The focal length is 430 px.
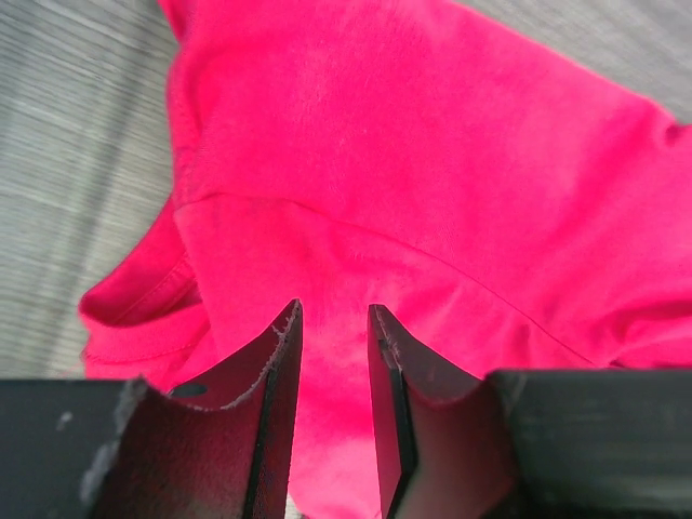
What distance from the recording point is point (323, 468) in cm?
18.8

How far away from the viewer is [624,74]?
8.00 inches

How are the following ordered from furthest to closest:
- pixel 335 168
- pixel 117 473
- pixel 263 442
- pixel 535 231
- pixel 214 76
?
pixel 535 231, pixel 335 168, pixel 214 76, pixel 263 442, pixel 117 473

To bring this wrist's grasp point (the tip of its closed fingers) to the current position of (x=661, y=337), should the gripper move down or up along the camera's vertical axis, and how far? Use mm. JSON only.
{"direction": "down", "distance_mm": 23}

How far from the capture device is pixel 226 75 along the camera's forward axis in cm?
15.2

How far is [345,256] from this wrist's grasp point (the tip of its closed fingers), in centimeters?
3.7

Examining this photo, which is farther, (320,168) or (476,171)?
(476,171)

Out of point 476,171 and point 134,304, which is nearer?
point 134,304

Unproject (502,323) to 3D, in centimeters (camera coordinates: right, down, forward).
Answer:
(7.7, 3.1, 21.0)

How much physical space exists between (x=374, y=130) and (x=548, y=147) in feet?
0.294

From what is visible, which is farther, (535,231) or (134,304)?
(535,231)

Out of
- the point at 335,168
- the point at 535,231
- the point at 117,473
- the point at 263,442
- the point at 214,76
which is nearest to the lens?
the point at 117,473

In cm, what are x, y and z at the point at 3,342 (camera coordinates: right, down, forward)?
(-13.6, 3.2, 16.6)

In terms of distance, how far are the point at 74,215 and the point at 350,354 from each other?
0.126 m

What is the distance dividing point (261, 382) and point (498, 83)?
0.556 feet

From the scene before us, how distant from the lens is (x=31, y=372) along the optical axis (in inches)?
6.76

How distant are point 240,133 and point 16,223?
0.091 metres

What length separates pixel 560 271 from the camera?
0.217 meters

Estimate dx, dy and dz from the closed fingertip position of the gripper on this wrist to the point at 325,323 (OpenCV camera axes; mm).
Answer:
(-6, 9, 35)

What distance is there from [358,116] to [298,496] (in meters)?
0.167

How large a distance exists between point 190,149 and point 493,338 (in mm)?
162

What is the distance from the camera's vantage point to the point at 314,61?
0.162 metres

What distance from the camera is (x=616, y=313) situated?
0.746ft

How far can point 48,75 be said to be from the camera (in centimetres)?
14.9

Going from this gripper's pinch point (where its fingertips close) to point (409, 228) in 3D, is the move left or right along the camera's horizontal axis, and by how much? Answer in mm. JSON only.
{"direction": "right", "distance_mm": 31}

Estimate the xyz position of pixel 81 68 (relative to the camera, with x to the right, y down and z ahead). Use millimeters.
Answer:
(-95, -69, 151)

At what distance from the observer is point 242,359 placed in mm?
93
